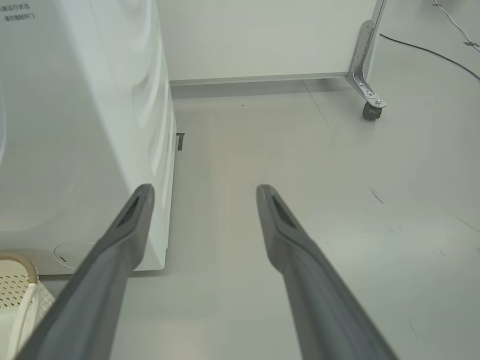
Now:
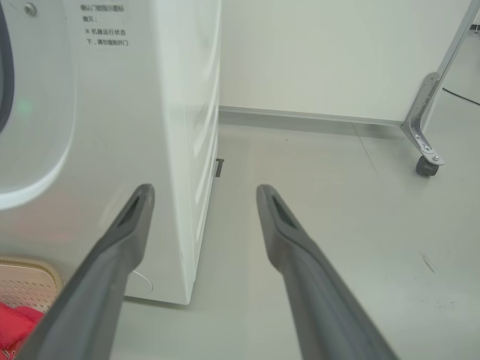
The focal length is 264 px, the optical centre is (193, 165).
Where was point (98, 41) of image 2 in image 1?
[6, 18]
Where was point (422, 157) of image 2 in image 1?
[366, 102]
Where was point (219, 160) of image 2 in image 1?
[179, 134]
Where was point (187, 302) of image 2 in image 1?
[161, 267]
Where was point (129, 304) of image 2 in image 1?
hidden
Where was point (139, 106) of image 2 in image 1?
[62, 79]
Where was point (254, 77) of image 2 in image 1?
[201, 46]
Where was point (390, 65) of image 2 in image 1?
[328, 19]
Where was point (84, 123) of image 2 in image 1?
[13, 105]
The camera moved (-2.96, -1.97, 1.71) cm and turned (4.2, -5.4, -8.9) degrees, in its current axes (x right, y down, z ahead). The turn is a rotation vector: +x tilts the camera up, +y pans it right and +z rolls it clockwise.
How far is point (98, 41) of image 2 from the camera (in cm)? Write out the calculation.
Match in image 1: (6, 18)
Lens distortion: too large to triangulate
Estimated depth ≈ 16.6 cm
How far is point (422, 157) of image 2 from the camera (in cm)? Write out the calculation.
Match in image 1: (366, 102)
Lens distortion: too large to triangulate
Estimated depth ≈ 67.6 cm
